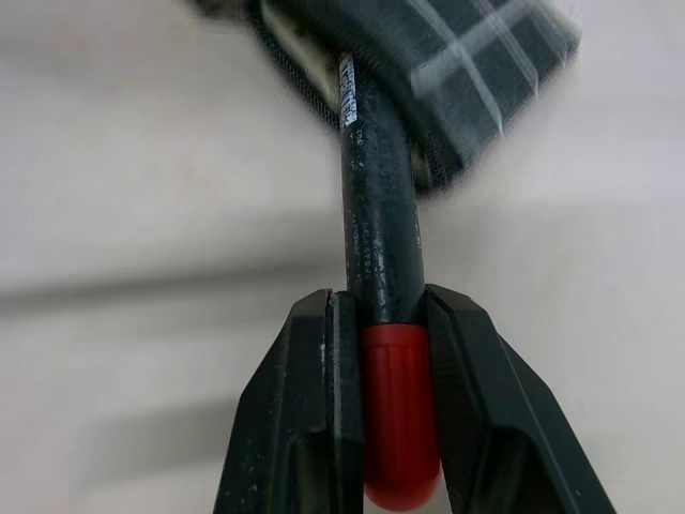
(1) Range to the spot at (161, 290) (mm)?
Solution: 109 mm.
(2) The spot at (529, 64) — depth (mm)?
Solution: 152 mm.
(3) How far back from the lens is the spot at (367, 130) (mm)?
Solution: 102 mm.
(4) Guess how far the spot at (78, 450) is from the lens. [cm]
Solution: 10 cm.
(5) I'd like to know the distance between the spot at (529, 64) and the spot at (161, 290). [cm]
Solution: 15 cm.
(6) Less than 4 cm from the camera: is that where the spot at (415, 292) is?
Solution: No.
